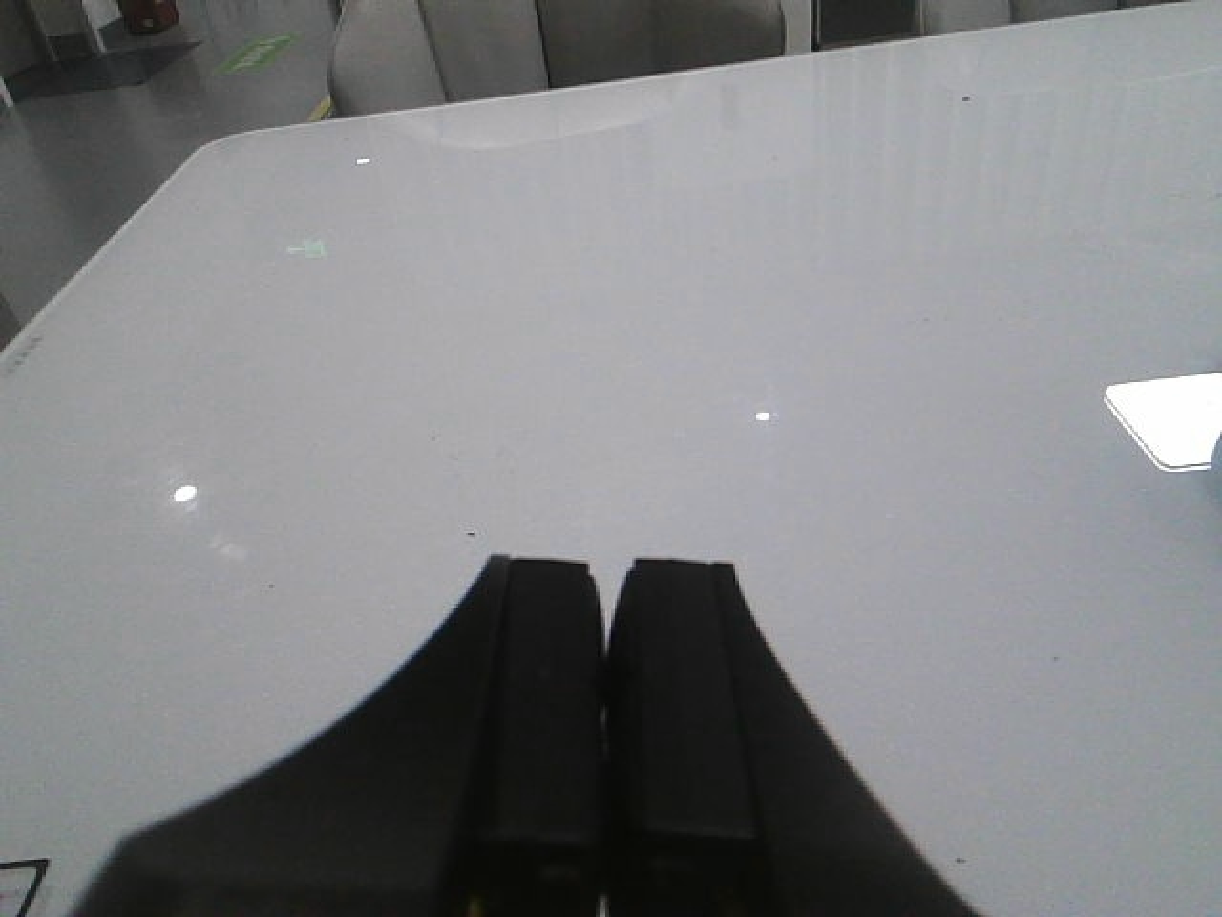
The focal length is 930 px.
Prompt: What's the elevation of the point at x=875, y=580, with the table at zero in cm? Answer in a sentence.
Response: Its height is 0.0 cm.

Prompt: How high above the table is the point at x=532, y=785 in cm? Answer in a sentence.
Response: It's 16.3 cm up.

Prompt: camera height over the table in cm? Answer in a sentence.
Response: The camera is at 22.9 cm.

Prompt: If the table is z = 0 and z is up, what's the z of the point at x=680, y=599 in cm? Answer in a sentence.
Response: Its height is 15.2 cm.

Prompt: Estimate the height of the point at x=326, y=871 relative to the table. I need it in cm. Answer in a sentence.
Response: It's 17.4 cm up.

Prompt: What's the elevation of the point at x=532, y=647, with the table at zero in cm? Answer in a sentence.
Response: It's 15.8 cm up.

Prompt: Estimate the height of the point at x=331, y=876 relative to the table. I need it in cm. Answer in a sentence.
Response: Its height is 17.4 cm.

